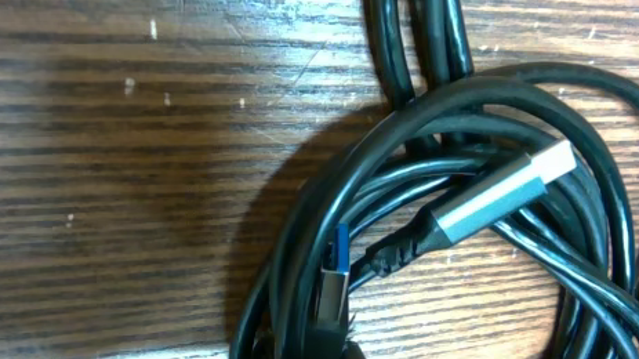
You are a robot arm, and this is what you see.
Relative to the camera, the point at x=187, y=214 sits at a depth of 8.9 centimeters.
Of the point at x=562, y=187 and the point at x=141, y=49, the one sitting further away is the point at x=562, y=187.
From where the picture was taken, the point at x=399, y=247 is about 9.4 centimeters away.
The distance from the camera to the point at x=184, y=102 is 8.4 centimeters.
